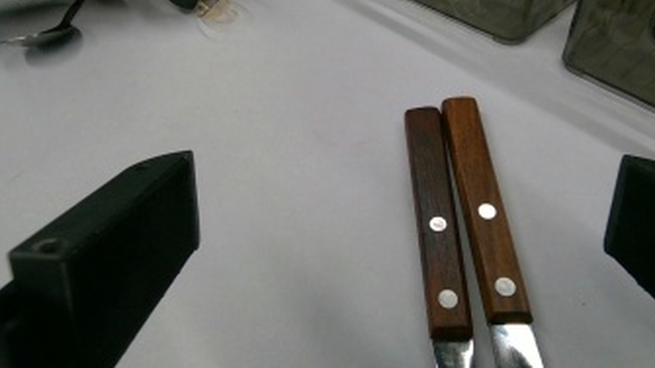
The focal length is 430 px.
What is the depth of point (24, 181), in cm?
19.9
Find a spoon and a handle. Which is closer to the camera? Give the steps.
Spoon: at (65, 30), depth ≈ 27.9 cm
Handle: at (499, 280), depth ≈ 13.1 cm
Comparison: 13.1 < 27.9
Answer: handle
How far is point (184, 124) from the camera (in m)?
0.21
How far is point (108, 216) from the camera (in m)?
0.07
